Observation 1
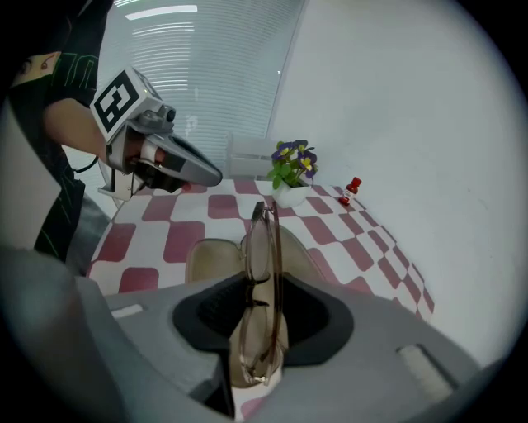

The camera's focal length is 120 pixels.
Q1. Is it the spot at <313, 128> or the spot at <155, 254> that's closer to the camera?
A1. The nearer one is the spot at <155, 254>.

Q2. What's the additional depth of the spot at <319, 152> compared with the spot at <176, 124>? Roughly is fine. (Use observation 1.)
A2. I'd say 8 in.

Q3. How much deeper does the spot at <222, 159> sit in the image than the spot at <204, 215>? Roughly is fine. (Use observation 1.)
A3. Depth difference is 19 in.

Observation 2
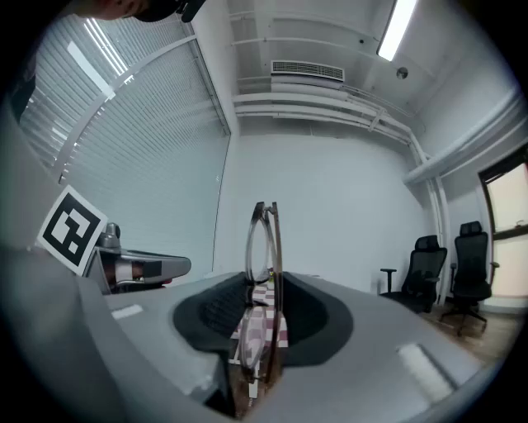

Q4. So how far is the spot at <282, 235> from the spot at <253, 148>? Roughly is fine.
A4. Estimated: 47 in.

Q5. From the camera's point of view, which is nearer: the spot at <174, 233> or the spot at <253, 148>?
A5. Pretty sure it's the spot at <174, 233>.

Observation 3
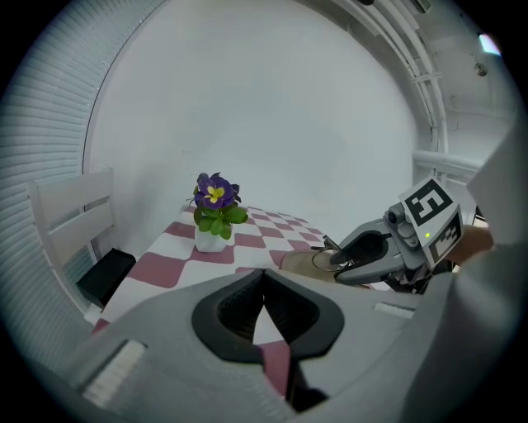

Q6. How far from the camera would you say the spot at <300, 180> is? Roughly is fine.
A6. I'd estimate 28 in.

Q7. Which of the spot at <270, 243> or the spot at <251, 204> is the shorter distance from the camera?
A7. The spot at <270, 243> is the nearer one.

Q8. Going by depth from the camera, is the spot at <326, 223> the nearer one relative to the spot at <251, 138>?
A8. No.

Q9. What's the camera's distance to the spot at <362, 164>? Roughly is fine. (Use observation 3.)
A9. I'd say 31 in.

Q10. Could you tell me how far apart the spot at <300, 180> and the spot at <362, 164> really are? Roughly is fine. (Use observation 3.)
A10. roughly 23 in

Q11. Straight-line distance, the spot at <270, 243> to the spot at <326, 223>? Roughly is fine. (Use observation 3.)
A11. Around 27 in, point to point.

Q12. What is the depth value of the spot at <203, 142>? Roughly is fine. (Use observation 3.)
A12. Looks like 20 in.

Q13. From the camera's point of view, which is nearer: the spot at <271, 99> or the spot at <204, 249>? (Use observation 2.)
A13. The spot at <204, 249> is nearer the lens.

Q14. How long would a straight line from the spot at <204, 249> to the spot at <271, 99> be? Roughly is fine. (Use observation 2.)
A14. About 69 in apart.

